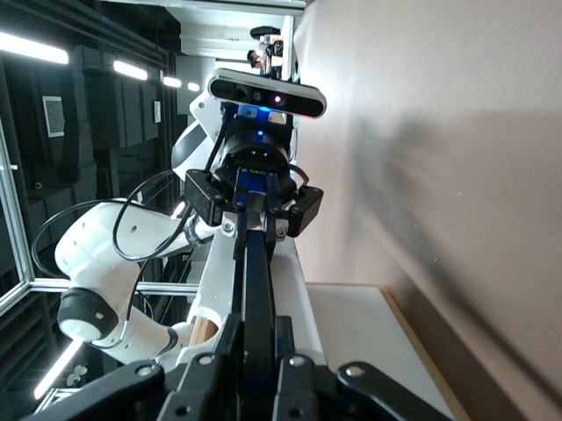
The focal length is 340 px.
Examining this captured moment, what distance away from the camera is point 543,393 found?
0.610ft

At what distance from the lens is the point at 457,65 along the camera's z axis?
0.278 metres

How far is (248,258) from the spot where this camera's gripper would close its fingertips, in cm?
5.3

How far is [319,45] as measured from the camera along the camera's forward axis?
0.962m

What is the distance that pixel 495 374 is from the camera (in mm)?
222

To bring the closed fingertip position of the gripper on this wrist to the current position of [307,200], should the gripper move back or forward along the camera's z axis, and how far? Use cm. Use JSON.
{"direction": "forward", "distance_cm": 14.4}

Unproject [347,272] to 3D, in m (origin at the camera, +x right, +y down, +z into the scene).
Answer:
(0.111, 0.104, 0.588)

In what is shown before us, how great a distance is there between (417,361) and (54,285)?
1631mm

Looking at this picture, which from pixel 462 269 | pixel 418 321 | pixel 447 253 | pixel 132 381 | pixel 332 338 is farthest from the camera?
pixel 418 321

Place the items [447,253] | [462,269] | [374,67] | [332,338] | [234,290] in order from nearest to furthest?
1. [234,290]
2. [462,269]
3. [447,253]
4. [332,338]
5. [374,67]

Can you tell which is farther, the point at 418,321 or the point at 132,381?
the point at 418,321

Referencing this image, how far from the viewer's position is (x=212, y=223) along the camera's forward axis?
27.6 centimetres

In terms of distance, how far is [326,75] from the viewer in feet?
2.756

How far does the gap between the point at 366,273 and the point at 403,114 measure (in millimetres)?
225

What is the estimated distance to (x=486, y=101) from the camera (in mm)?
241

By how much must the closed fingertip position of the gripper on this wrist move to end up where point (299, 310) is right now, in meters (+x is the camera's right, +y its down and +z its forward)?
(0.021, -0.001, 0.041)

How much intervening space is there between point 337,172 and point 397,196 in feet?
0.987

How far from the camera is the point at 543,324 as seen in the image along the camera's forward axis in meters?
0.186

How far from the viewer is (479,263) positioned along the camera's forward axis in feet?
0.793

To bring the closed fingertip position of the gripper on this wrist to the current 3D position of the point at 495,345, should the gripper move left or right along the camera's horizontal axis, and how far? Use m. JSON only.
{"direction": "right", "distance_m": 0.151}

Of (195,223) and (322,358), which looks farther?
(195,223)

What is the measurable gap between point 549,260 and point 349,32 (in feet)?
1.883

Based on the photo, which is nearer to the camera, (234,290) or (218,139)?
(234,290)

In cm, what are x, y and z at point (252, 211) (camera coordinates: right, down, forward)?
(-2.5, 0.0, 27.3)

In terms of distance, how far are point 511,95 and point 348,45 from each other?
0.480 meters

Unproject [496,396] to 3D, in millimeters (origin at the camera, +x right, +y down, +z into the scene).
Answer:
(140, 121, 220)

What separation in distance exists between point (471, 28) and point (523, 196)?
0.145m
